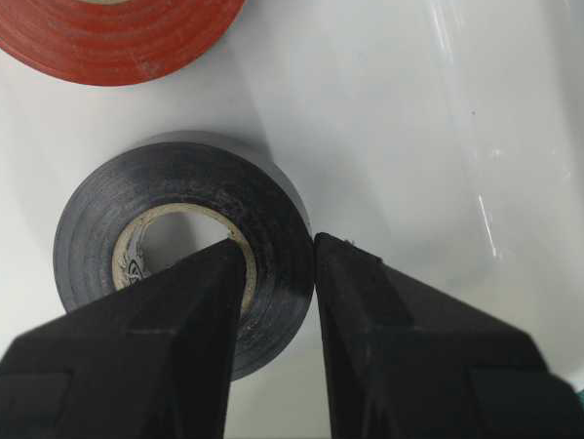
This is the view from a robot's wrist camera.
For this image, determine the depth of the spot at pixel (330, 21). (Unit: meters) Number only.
0.18
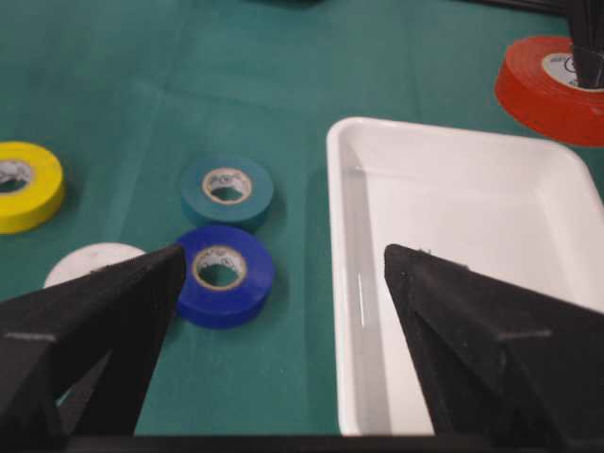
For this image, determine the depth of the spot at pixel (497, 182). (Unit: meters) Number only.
0.53
